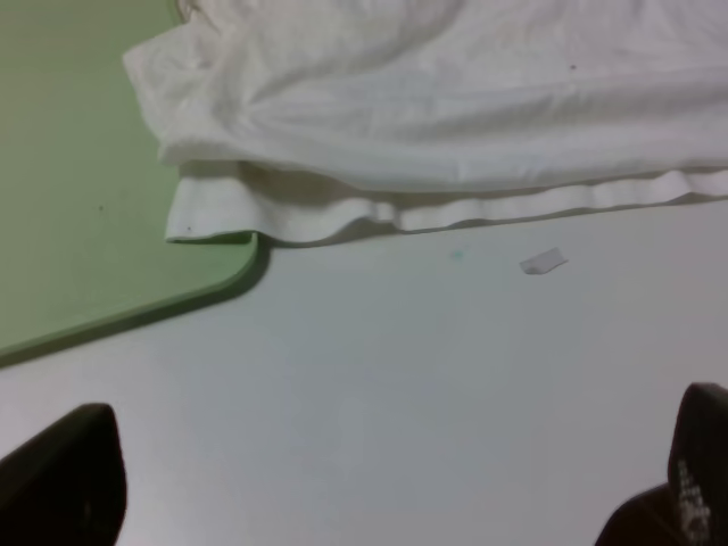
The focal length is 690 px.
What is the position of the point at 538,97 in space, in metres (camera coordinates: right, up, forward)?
(0.114, 0.121, 0.470)

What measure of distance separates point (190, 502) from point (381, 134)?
0.819ft

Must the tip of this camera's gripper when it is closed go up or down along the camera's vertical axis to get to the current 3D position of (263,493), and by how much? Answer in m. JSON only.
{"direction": "down", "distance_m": 0.073}

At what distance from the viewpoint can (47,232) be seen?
15.99 inches

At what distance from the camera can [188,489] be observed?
1.079 ft

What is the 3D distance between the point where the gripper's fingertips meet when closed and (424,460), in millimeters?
228

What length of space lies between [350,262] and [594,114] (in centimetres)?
20.0

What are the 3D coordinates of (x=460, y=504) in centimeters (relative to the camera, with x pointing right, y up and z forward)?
(4.3, -11.0, 33.3)

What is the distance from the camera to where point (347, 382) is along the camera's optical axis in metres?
0.36

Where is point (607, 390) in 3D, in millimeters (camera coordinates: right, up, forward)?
(128, -62, 374)

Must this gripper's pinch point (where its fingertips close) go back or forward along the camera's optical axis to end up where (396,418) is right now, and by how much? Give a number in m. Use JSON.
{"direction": "forward", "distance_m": 0.230}

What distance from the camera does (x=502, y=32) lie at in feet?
1.65

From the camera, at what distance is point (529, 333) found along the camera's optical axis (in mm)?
387

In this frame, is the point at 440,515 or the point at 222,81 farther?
the point at 222,81

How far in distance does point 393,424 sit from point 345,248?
4.53 inches

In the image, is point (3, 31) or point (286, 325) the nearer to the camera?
point (286, 325)

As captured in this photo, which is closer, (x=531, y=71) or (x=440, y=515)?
(x=440, y=515)

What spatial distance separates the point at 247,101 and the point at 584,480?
30.7 centimetres

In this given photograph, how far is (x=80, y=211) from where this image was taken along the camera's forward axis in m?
0.42

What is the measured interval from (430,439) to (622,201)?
20.9 centimetres

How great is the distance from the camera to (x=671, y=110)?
1.533 ft

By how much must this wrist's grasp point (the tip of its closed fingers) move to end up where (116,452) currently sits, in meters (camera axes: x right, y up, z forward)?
(-0.048, -0.001, -0.002)

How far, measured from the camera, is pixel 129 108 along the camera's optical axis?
0.48 metres

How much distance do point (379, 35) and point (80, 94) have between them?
21.5cm

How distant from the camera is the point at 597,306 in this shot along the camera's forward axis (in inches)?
15.82
